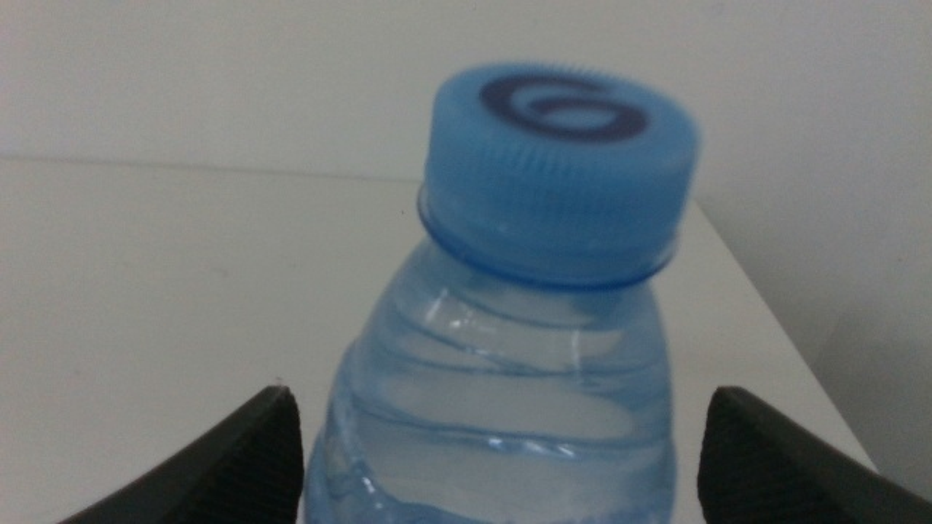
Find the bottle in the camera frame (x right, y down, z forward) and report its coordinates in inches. (0.6, 2.3, 9.6)
